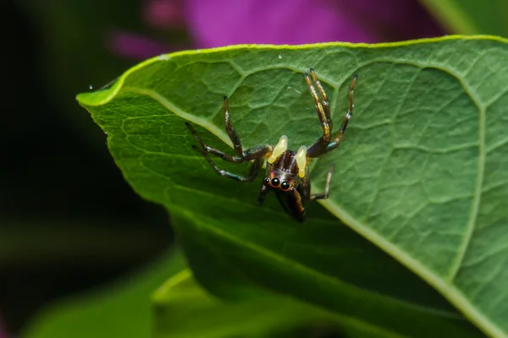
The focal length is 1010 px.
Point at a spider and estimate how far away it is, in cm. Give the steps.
Position in the image: (284, 158)
Edges: (221, 175), (351, 114)
Size in the image = √((351 - 221)² + (175 - 114)²) = 144 px
Physical size ≈ 1.4 cm
Depth = focal length · physical size / size in the image = 1010 · 1.4 / 144 = 9.8 cm
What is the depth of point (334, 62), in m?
0.085
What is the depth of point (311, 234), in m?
0.099
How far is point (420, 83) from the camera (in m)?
0.086
